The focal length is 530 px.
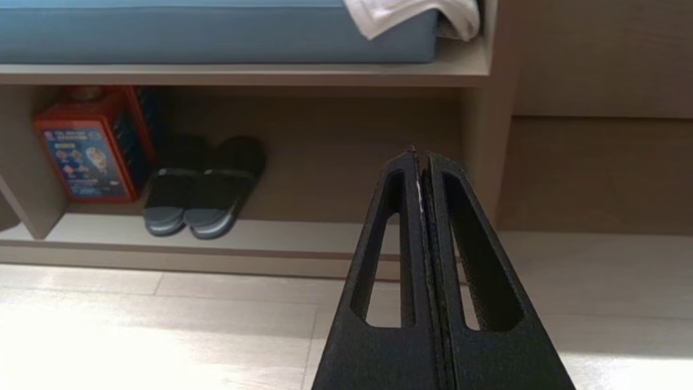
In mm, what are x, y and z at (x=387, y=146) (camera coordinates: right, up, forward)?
(88, 103, 1122)

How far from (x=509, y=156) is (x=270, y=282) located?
1.890ft

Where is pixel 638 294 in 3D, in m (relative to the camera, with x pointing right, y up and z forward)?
(0.500, -0.171, 0.886)

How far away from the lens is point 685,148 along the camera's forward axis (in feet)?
3.66

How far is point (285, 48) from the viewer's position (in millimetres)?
711

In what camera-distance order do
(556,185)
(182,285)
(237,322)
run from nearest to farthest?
(237,322), (182,285), (556,185)

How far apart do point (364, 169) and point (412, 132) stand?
15.5cm

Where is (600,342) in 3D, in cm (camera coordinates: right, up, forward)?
(40.7, -23.5, 83.3)

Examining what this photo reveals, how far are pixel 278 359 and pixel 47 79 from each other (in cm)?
53.8

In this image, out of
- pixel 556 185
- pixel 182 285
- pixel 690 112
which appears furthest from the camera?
pixel 690 112

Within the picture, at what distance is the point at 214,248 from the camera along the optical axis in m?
0.96

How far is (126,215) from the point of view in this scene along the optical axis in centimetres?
103.6

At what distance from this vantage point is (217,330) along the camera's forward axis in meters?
0.92

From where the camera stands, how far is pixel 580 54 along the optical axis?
111.3 centimetres

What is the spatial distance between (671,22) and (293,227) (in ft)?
2.81

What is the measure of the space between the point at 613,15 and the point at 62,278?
119.4 cm

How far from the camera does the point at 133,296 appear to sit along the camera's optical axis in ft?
3.23

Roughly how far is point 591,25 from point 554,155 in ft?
0.90

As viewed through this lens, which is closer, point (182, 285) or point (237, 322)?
point (237, 322)

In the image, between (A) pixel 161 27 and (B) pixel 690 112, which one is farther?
(B) pixel 690 112

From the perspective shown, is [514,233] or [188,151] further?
[188,151]

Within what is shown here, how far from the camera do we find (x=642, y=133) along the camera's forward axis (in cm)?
116.0

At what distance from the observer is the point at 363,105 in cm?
123.8
